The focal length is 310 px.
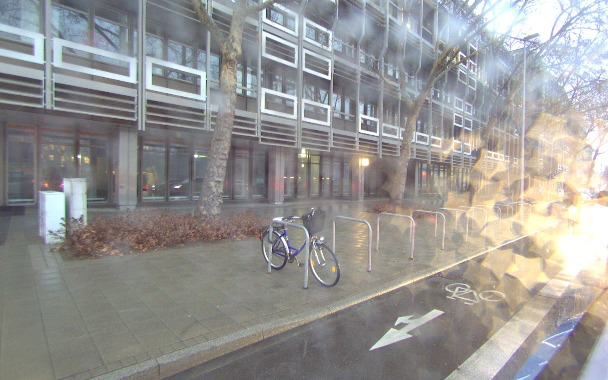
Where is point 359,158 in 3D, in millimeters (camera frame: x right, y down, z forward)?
(4168, -1900, 22034)

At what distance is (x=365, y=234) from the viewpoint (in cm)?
881

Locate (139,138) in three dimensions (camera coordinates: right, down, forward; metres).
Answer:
(-7.56, -2.15, 14.79)

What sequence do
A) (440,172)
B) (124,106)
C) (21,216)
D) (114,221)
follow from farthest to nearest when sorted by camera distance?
1. (440,172)
2. (124,106)
3. (21,216)
4. (114,221)

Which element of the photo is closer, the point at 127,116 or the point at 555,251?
the point at 555,251

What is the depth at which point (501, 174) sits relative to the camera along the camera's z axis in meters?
44.2

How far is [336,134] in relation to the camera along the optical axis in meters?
19.5

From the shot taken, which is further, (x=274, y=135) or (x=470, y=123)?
(x=470, y=123)

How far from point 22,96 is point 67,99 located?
4.78 ft

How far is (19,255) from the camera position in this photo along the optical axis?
544cm

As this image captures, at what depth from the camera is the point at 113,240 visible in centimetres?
605

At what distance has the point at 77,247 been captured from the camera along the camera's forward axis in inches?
216

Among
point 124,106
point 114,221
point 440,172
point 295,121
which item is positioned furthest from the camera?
point 440,172

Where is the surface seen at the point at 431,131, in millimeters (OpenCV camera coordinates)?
(10901, -4378, 26066)

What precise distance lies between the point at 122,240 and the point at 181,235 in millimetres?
1176

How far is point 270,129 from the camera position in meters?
16.0

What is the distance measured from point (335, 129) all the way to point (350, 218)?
24.5 ft

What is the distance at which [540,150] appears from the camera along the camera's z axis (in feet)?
162

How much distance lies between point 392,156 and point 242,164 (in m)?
12.0

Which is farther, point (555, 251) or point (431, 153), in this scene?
point (431, 153)

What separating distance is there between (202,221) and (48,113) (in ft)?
22.0

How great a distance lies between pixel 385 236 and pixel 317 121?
374 inches

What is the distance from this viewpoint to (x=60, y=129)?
12781mm
